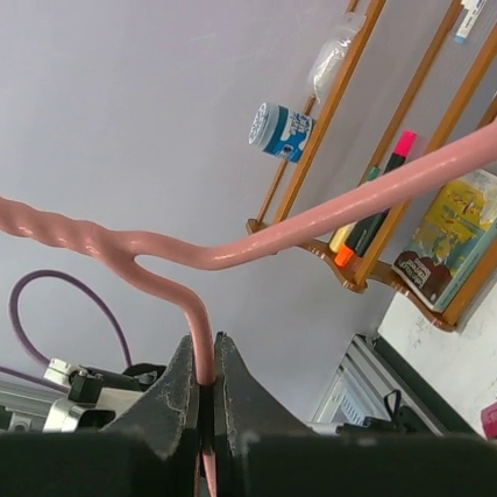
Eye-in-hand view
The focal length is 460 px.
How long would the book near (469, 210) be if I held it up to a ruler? About 194 millimetres.
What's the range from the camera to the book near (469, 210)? About 640 millimetres.
